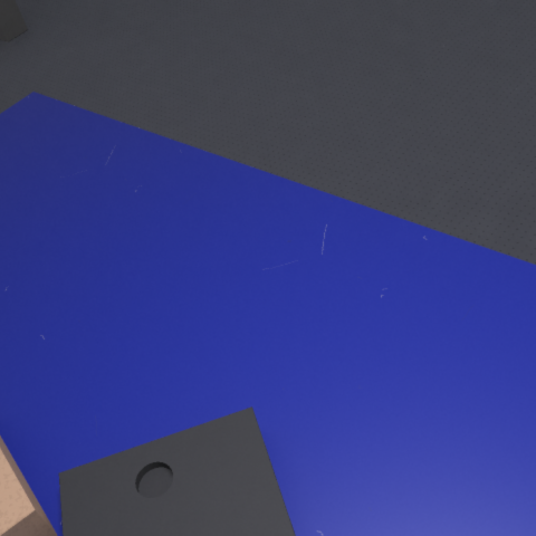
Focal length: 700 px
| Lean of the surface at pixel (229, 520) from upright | 90 deg |
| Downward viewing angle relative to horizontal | 43 deg |
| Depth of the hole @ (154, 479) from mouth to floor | 0.8 cm |
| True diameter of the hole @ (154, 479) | 2.9 cm |
